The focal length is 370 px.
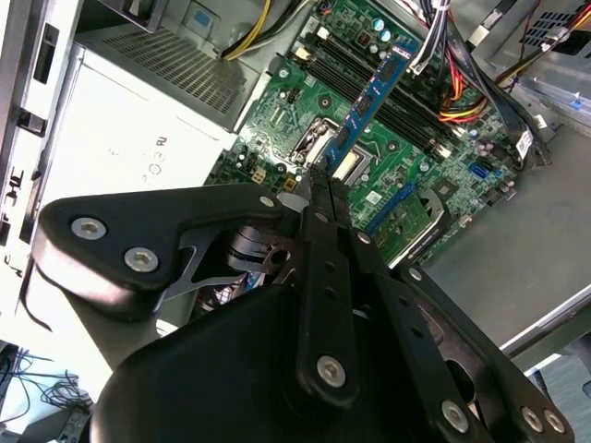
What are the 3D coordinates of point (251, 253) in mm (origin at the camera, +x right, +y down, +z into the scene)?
(-13, 10, 112)

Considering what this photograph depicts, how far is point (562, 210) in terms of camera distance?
0.293 m

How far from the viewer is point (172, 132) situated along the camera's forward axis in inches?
7.40

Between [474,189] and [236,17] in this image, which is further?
[474,189]

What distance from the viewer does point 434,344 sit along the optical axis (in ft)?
0.272

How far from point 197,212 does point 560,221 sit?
1.012ft

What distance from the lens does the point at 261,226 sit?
109 mm

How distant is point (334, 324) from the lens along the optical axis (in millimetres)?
75

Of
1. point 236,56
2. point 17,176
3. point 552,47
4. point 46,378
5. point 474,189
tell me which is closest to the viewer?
point 17,176

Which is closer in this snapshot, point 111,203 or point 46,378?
point 111,203

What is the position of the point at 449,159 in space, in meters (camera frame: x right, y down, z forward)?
(0.145, -0.056, 0.340)

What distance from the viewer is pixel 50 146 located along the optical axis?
19.2 cm

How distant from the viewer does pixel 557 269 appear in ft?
0.897

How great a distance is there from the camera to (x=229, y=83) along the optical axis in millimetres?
248

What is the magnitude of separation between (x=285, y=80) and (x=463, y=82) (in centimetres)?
13.8

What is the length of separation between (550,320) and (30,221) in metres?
0.335

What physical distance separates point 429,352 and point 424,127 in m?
0.282

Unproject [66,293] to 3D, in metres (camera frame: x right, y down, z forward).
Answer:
(-0.044, 0.014, 0.070)

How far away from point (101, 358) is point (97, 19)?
189mm

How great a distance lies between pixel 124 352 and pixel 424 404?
5.5 cm

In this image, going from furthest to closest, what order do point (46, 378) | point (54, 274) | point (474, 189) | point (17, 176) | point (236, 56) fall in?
point (46, 378) → point (474, 189) → point (236, 56) → point (17, 176) → point (54, 274)

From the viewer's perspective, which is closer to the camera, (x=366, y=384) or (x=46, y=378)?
(x=366, y=384)

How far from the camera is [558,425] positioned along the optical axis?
8.1 centimetres
